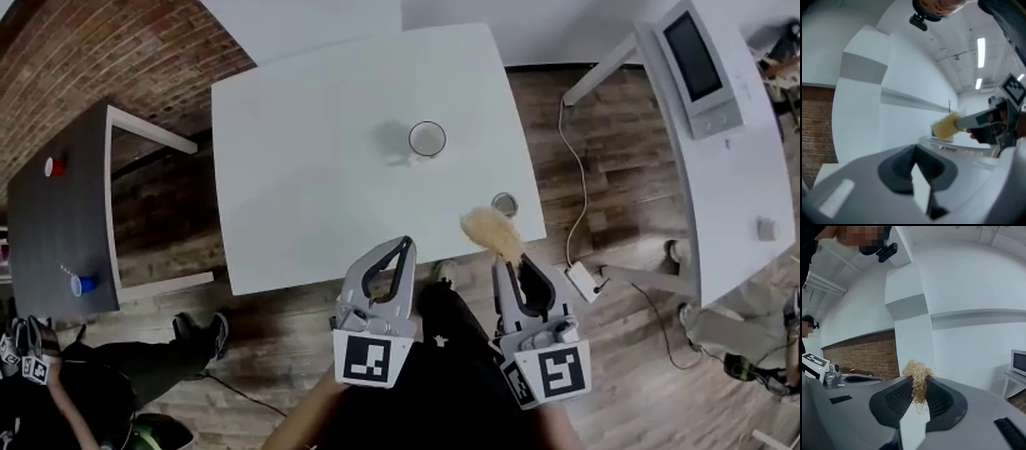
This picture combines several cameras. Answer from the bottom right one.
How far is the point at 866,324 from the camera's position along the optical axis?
3.441ft

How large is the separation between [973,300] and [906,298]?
73.2 centimetres

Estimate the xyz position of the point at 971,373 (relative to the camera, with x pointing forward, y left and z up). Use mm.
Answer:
(723, -724, -455)

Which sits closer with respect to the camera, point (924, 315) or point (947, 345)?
point (924, 315)

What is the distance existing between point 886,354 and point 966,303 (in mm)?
1252

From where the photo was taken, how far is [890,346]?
3.463 ft

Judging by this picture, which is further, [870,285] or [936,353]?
[870,285]

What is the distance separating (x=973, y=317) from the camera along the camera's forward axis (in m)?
0.75

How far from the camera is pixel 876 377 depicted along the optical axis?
111.7 cm

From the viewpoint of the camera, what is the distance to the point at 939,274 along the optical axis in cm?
72.6

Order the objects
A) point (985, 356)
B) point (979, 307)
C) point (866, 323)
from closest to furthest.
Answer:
point (979, 307) → point (985, 356) → point (866, 323)

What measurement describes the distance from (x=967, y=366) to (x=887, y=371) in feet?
3.74

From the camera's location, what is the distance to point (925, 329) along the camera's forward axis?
72.1 centimetres

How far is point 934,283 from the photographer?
0.74 m

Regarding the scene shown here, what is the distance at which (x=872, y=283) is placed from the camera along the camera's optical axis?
3.617ft

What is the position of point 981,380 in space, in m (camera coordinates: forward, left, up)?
(0.665, -0.891, -0.569)

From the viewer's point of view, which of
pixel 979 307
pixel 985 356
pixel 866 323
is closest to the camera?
pixel 979 307

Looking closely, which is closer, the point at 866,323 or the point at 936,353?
the point at 936,353

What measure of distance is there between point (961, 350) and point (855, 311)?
186.3 cm

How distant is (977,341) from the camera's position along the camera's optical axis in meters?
0.72

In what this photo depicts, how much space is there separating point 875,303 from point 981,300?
1.42 m

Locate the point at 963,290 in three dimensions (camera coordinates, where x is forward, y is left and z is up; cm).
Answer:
(64.1, -55.8, 54.8)

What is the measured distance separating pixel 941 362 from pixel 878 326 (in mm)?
977
